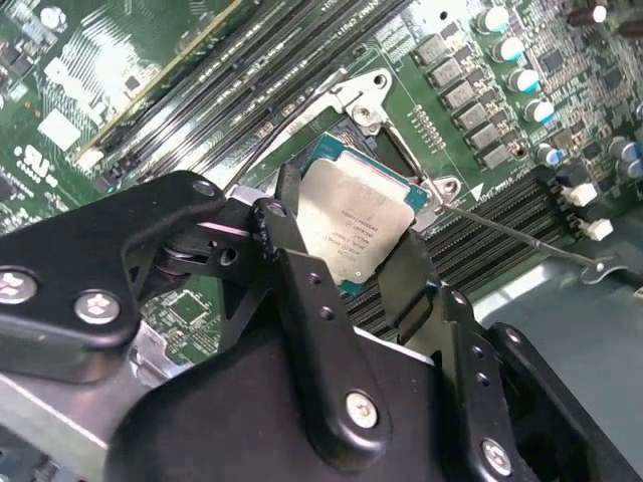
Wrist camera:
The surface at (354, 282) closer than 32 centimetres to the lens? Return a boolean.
true
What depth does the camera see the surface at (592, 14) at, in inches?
Approximately 5.5 inches.
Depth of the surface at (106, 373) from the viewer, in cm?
About 5.9 centimetres.
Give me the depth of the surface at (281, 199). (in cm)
The camera is 12.4 centimetres from the surface at (281, 199).
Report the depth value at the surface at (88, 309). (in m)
I'd say 0.058 metres.
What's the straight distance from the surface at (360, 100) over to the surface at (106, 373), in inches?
The distance is about 5.3 inches.
